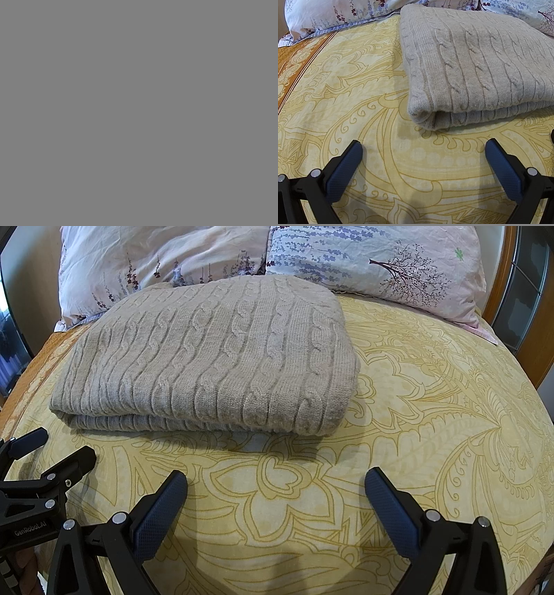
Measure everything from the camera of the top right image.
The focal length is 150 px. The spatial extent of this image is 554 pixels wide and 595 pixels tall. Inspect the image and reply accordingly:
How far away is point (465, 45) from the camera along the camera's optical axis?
0.109 meters

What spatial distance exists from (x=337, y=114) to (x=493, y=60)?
6.03 inches

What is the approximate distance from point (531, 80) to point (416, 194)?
0.128m

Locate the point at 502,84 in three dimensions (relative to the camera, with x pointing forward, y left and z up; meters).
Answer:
(0.098, -0.066, 0.020)

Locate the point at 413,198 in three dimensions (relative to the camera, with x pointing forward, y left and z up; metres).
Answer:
(0.090, 0.002, -0.060)

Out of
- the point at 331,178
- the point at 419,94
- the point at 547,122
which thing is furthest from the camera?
the point at 547,122

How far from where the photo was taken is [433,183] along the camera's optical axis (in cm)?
9.6

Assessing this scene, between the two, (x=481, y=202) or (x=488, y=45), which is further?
(x=488, y=45)

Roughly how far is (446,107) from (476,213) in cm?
8.1

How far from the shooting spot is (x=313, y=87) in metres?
0.161

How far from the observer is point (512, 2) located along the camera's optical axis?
213mm

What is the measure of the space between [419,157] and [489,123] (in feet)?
0.224

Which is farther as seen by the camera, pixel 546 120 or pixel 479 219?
pixel 546 120

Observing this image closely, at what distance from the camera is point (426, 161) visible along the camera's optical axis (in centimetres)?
10.4

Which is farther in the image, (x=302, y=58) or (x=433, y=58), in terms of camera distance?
(x=302, y=58)

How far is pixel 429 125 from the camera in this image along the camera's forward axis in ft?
0.359

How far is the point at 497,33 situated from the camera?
11.6cm

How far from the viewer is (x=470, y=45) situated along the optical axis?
4.38 inches

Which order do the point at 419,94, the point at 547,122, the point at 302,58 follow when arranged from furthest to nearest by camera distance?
the point at 302,58
the point at 547,122
the point at 419,94

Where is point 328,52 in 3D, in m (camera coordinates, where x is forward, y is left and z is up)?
(0.215, 0.160, 0.102)

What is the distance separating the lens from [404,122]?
124 millimetres

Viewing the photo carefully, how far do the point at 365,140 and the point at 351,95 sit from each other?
6.0 cm

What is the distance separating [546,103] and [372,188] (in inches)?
7.08
